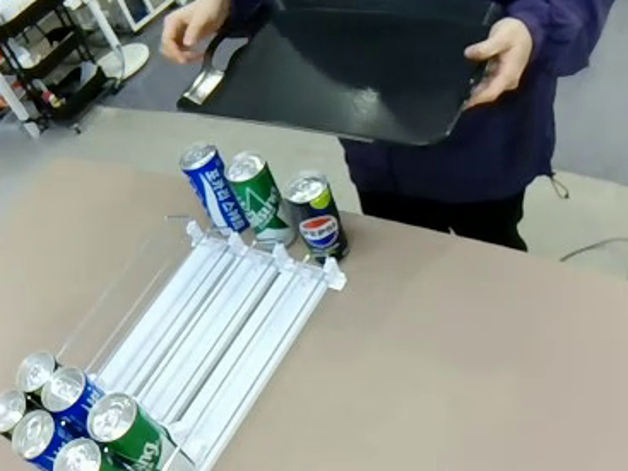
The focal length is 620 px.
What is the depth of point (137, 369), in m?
0.758
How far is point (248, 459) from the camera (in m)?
0.641
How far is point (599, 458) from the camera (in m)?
0.516
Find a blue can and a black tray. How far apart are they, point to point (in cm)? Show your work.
Blue can: at (201, 163), depth ≈ 76.2 cm
Black tray: at (346, 45), depth ≈ 71.5 cm
Difference in the image plane ≈ 22.8 cm
Depth difference = 76.2 - 71.5 = 4.7 cm
Total distance = √(difference in the image plane² + depth difference²) = √(22.8² + 4.7²) = 23.3 cm
